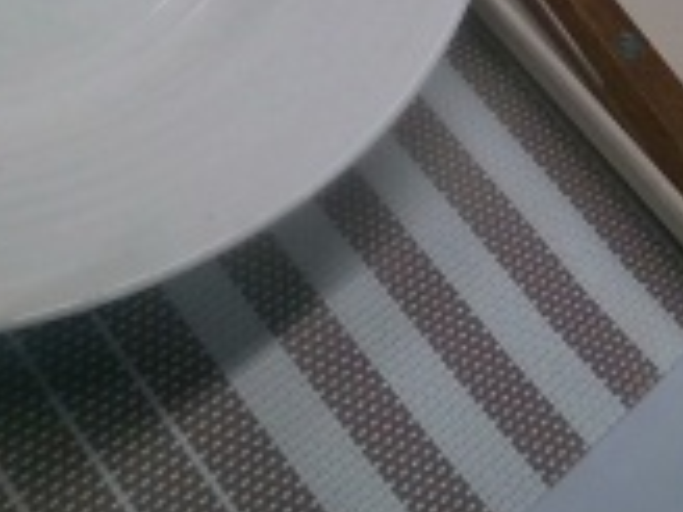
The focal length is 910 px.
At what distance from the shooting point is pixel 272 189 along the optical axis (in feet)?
0.444

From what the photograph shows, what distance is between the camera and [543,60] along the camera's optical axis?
19.0 centimetres

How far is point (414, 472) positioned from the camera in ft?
0.520

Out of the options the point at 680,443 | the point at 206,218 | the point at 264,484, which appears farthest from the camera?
the point at 680,443

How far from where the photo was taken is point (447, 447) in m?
0.162

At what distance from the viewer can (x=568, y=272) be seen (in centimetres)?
18.0

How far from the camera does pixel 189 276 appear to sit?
0.532 feet

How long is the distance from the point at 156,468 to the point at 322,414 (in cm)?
2.9

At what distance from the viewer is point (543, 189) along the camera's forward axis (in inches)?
7.32

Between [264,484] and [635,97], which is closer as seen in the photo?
[264,484]

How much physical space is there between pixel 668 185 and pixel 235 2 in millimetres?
94

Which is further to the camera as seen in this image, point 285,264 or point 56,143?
point 285,264

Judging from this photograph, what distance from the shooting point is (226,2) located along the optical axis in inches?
6.69

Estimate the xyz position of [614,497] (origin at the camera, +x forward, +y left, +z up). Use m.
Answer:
(0.166, -0.049, -0.043)

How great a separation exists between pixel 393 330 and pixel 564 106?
6.4 centimetres

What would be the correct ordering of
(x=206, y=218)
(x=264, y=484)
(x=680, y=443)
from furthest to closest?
(x=680, y=443)
(x=264, y=484)
(x=206, y=218)

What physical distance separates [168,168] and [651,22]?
12.7 cm

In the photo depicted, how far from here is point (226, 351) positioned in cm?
15.8

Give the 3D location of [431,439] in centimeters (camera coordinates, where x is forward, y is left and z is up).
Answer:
(16.1, -1.6, -3.2)

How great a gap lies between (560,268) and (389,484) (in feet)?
0.183

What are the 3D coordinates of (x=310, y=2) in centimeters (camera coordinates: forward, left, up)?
(15.6, 0.5, 4.5)

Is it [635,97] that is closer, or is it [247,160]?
[247,160]

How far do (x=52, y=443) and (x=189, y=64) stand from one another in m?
0.068
